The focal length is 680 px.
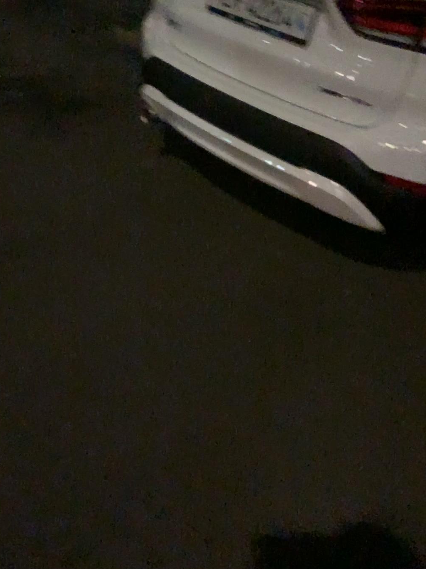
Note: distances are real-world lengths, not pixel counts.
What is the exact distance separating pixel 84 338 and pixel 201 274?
54 centimetres

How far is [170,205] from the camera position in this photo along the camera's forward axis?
2.82 meters

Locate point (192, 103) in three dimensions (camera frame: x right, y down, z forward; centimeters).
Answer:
(-8, -72, 266)

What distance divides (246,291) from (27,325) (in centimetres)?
75

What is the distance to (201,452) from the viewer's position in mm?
1743

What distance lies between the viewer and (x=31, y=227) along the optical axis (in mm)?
2522

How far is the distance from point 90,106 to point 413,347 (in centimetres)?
227

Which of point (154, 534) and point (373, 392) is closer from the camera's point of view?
point (154, 534)

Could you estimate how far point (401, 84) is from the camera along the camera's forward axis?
6.60 ft

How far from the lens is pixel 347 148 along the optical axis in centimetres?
213

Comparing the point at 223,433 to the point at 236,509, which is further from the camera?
the point at 223,433

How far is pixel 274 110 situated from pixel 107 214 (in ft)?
2.63

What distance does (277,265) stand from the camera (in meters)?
2.54

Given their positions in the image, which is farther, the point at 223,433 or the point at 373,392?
the point at 373,392

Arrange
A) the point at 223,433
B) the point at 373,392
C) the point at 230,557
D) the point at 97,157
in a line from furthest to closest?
the point at 97,157
the point at 373,392
the point at 223,433
the point at 230,557

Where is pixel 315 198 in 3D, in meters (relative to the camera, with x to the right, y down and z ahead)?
(0.35, -0.29, 2.29)

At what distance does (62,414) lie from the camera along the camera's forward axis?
1784 millimetres

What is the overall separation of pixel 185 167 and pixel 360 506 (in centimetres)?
191

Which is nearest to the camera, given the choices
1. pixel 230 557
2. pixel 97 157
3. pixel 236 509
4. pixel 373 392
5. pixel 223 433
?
pixel 230 557

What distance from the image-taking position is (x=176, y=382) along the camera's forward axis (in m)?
1.94

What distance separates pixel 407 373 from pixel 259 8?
133 centimetres

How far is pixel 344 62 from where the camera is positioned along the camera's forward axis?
2.11 metres

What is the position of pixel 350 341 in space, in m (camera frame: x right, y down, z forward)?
(0.44, 0.18, 2.21)
